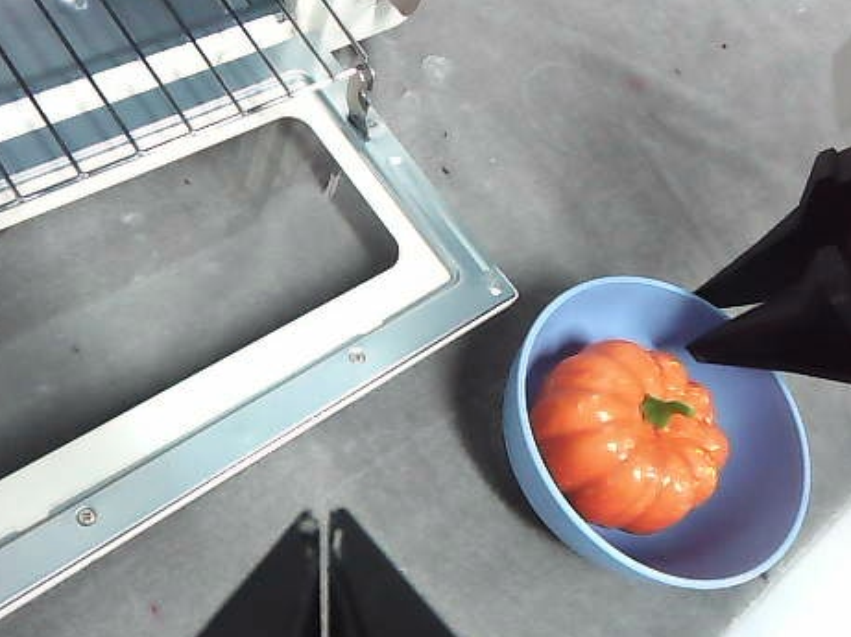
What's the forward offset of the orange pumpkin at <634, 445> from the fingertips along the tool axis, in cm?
19.8 centimeters

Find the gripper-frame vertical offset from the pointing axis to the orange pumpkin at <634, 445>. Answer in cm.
down by 9.0 centimeters

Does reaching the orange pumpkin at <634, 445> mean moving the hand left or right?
right

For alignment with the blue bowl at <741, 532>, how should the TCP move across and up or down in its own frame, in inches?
right by 6.9 inches, then down by 5.2 inches

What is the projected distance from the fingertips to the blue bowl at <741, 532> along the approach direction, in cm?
19.9 centimeters

